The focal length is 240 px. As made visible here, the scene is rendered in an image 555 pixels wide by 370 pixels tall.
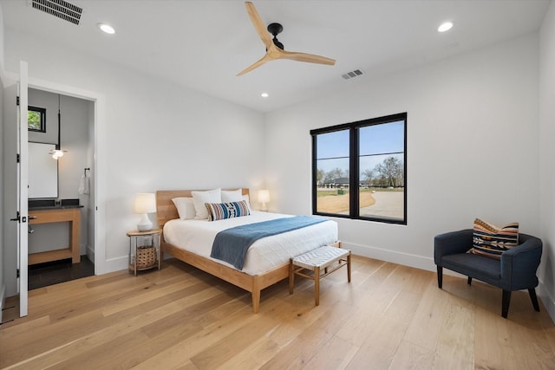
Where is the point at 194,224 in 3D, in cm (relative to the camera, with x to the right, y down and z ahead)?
(-115, 55, 331)

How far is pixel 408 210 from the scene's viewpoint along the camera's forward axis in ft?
11.7

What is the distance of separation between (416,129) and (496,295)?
2.24 metres

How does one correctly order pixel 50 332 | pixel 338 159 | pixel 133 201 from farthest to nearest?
1. pixel 338 159
2. pixel 133 201
3. pixel 50 332

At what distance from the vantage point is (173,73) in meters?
3.67

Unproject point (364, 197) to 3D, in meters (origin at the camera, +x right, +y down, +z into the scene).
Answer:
(1.52, 0.23, 4.16)

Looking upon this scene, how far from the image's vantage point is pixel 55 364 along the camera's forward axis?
1.67m

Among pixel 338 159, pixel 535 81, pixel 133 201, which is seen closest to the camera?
pixel 535 81

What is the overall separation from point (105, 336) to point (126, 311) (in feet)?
1.28

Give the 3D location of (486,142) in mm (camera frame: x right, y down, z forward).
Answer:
(2597, -527, 2955)

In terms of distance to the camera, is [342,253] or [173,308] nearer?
[173,308]

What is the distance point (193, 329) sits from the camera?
6.78ft

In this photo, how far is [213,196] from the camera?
4129 millimetres

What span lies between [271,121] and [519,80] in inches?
159

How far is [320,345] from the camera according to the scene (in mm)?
1861

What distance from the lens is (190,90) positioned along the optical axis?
426 cm

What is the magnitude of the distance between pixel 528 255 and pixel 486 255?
0.47 m

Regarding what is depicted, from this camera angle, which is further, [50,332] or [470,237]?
[470,237]

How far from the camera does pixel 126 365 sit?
1659mm

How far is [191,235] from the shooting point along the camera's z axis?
10.4 feet

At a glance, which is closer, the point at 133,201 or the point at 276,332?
the point at 276,332

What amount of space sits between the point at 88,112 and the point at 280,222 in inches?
154

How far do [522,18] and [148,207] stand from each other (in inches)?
192
